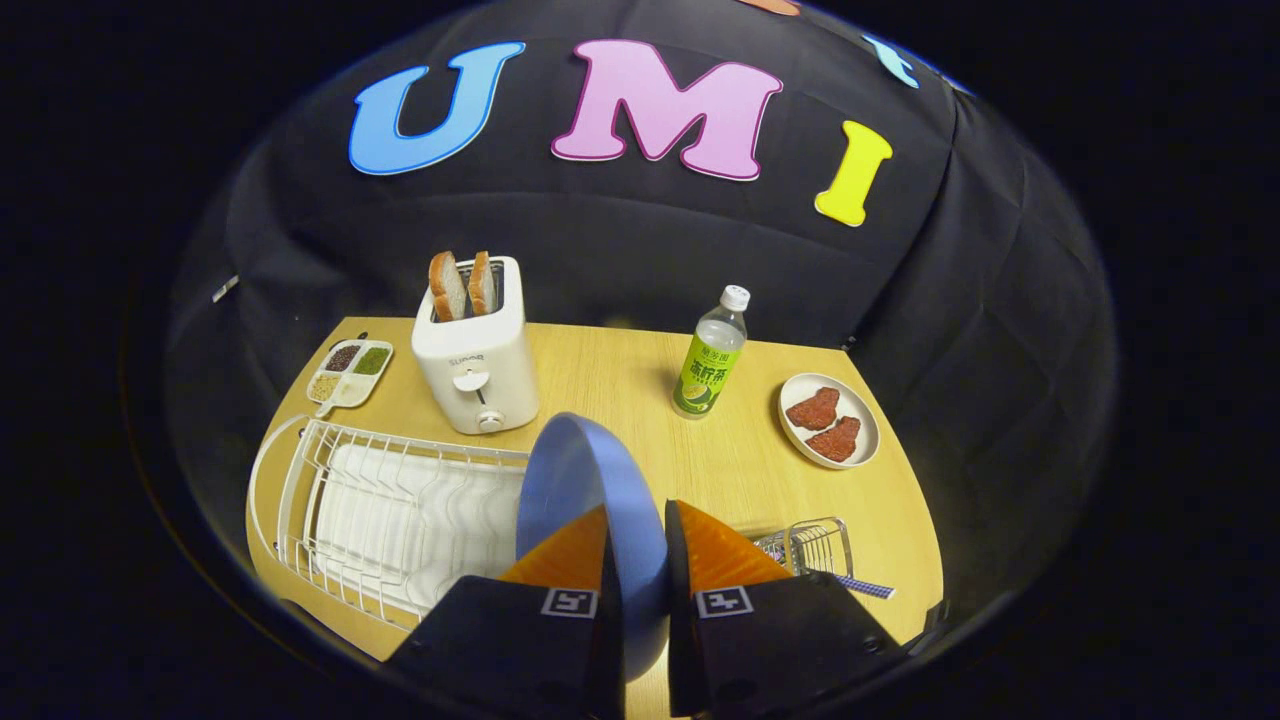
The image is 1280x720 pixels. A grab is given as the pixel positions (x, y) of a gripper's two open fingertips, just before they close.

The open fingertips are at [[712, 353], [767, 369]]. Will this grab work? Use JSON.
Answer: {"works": false, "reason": "slips"}

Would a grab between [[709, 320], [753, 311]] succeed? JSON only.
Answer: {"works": true}

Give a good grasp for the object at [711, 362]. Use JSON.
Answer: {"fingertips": [[706, 309], [750, 320]]}

